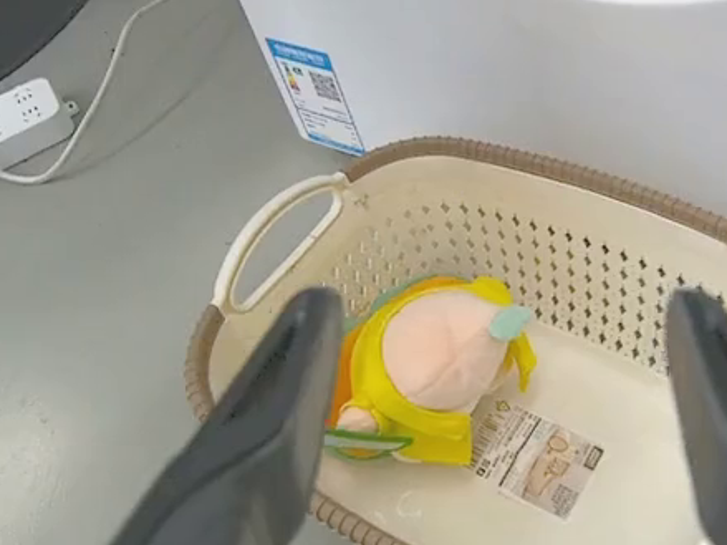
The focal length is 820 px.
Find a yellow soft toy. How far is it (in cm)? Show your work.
Position in the image: (436, 342)
Opposite edges: (426, 461), (438, 277)
Size in pixels = √((438 − 426)² + (461 − 277)²) = 184 px
Physical size ≈ 10.4 cm
Depth = focal length × physical size ÷ size in pixels = 820 × 10.4 ÷ 184 = 46.3 cm
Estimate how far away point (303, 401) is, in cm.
9.6
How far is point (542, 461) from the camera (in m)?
0.52
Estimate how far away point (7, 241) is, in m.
0.78
